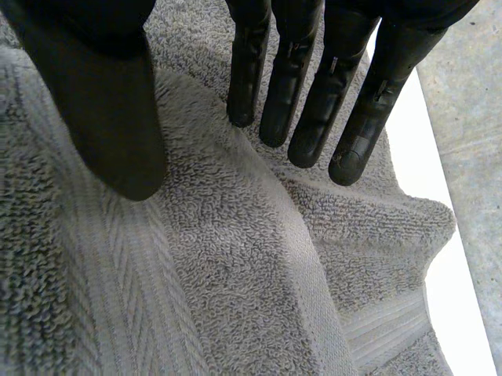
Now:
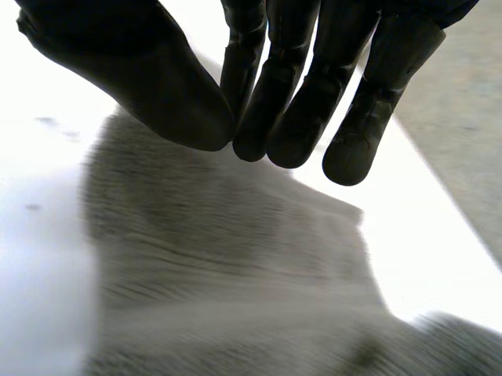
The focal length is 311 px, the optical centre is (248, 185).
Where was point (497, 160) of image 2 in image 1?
[487, 62]
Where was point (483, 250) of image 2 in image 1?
[434, 151]
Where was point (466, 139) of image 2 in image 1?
[464, 35]
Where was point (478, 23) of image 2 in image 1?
out of view
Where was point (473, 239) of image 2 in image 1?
[427, 137]
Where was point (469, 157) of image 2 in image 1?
[459, 56]
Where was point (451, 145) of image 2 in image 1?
[445, 41]
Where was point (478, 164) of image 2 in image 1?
[464, 65]
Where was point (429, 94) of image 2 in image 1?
out of view
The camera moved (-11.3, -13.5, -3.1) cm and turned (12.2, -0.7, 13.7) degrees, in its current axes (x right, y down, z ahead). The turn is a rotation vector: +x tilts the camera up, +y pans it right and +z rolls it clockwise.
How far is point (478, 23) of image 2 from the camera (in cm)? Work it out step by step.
In image 1: out of view, so can't triangulate
Depth by eye ≈ 63.1 cm
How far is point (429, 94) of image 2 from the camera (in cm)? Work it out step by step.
In image 1: out of view, so can't triangulate
Depth by eye ≈ 68.9 cm
